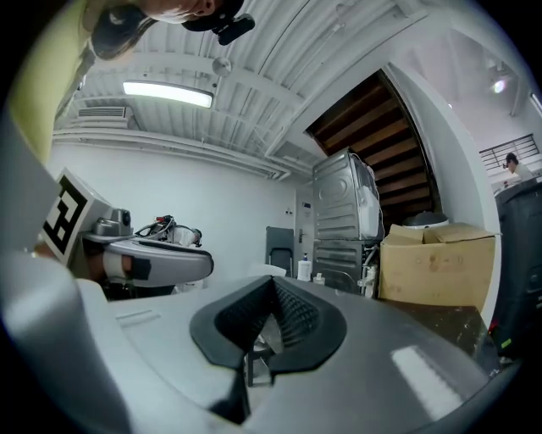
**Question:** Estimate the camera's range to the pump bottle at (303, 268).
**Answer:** ~83.3 centimetres.

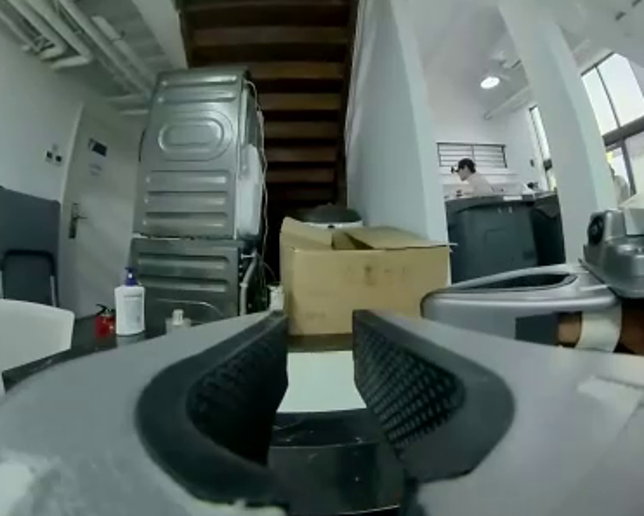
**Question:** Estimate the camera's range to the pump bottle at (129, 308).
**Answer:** ~68.6 centimetres.

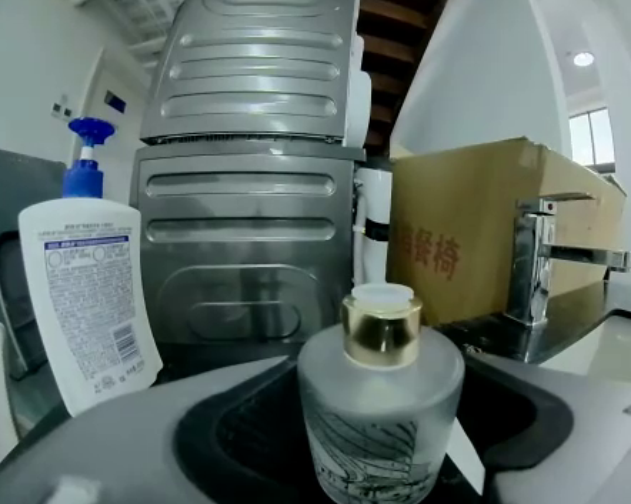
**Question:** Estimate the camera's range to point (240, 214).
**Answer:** ~44.8 centimetres.

